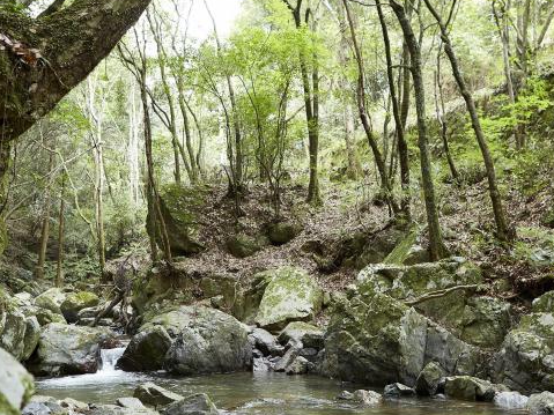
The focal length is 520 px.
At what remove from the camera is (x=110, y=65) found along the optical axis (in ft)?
115

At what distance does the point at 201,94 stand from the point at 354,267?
903 centimetres

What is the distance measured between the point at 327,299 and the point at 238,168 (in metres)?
7.02

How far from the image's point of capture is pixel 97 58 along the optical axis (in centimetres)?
481

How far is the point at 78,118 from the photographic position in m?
15.8

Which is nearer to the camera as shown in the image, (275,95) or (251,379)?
(251,379)

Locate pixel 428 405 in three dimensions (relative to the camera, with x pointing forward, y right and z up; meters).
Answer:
(6.97, 2.03, -2.65)

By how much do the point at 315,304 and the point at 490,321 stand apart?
4.88 m

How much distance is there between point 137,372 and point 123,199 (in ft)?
63.3

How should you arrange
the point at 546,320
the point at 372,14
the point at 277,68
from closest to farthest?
the point at 546,320
the point at 277,68
the point at 372,14

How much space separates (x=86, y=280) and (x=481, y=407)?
23.3m

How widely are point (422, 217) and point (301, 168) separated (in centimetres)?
1127

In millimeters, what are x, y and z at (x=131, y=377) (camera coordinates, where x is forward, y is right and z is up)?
(9572, -2709, -3160)

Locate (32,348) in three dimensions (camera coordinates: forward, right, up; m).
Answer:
(9.76, -4.64, -2.68)

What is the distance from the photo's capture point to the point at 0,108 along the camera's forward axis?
4.07 meters

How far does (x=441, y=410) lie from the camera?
21.7 ft

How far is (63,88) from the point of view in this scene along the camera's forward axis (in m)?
4.55

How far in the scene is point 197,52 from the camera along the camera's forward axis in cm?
1853

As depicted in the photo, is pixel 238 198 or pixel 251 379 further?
pixel 238 198

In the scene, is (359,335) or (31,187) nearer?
(359,335)

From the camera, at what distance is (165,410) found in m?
6.27

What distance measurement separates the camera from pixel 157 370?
33.1 feet

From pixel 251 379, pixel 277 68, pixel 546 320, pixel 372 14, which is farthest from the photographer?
pixel 372 14
